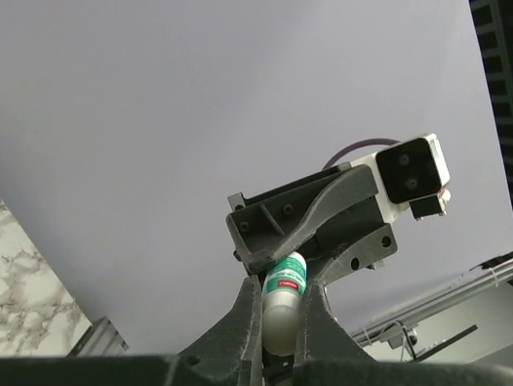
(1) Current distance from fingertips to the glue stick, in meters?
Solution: My estimate: 0.006 meters.
